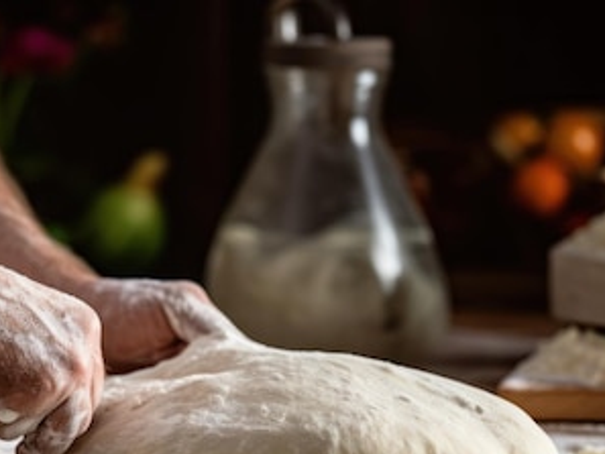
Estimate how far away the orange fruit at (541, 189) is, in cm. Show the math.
Endpoints: (541, 155), (541, 217)
Actual size ≈ 10.4 cm
Apparent size = 217 − 155 = 62 px
Focal length ≈ 1870 px
Distance from the camera = focal length × actual size / apparent size = 1870 × 10.4 / 62 = 313.7 cm
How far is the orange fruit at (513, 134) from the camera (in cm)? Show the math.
Endpoints: (494, 151), (537, 116)
Actual size ≈ 9.7 cm
Apparent size = √((537 − 494)² + (151 − 116)²) = 55 px
Distance from the camera = focal length × actual size / apparent size = 1870 × 9.7 / 55 = 329.8 cm
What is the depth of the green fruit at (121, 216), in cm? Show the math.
Endpoints: (140, 154), (139, 267)
Actual size ≈ 22.4 cm
Apparent size = √((140 − 139)² + (267 − 154)²) = 113 px
Distance from the camera = focal length × actual size / apparent size = 1870 × 22.4 / 113 = 370.7 cm
